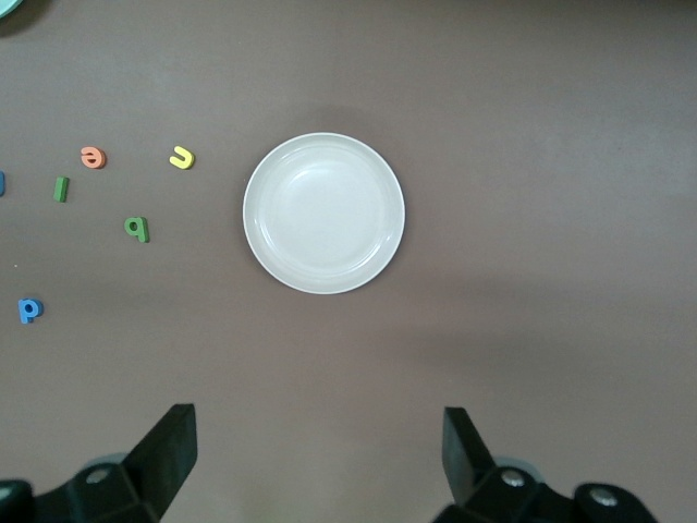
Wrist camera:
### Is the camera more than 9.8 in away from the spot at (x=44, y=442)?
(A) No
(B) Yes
B

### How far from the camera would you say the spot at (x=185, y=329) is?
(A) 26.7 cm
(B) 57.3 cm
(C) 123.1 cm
B

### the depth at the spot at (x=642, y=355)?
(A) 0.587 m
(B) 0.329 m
A

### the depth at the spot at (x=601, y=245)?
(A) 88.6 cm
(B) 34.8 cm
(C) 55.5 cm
C

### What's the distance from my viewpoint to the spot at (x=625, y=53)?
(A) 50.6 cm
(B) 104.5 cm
A

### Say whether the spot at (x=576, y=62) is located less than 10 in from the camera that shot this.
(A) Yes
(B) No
B

